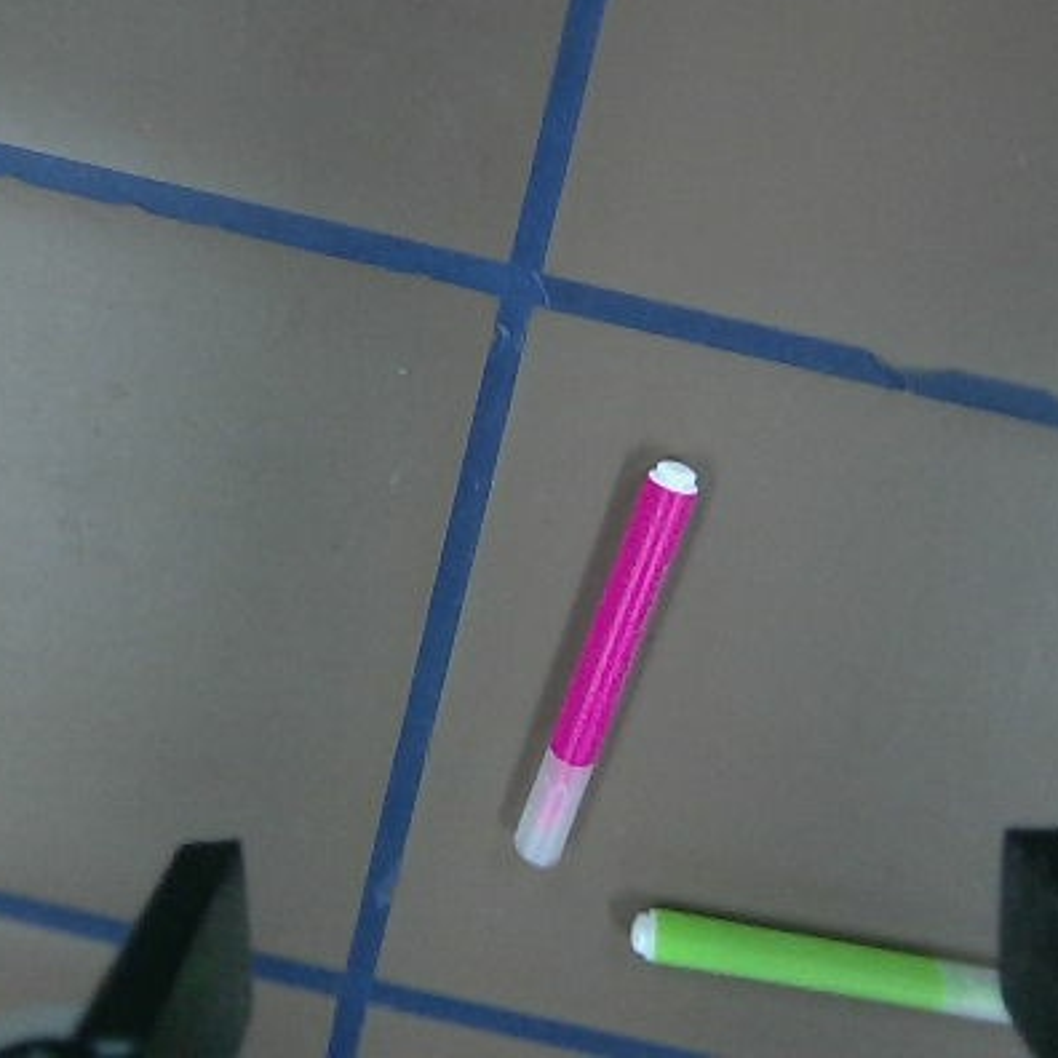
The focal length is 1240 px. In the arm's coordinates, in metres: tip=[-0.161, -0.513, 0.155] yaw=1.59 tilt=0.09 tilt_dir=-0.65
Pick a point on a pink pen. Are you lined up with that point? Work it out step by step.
Pink pen: at (658, 524)
Going straight down, the gripper lands at: (606, 500)
Gap right in the image: about 0.014 m
Gap up in the image: about -0.005 m
Image right, in the arm's axes = (cos(yaw), sin(yaw)) = (cos(1.59), sin(1.59)) = (-0.019, 1.000)
Image up, in the arm's axes = (-sin(yaw), cos(yaw)) = (-1.000, -0.019)
Move = gap right * image right + gap up * image up = 0.014 * (-0.019, 1.000) + (-0.005) * (-1.000, -0.019) = (0.005, 0.014) m
New position = tip + move = (-0.161, -0.513) + (0.005, 0.014) = (-0.156, -0.499) m
Length of the move = sqrt(0.005^2 + 0.014^2) = 0.015 m
Lined up (within 0.02 m)? 0.015 < 0.02, so yes
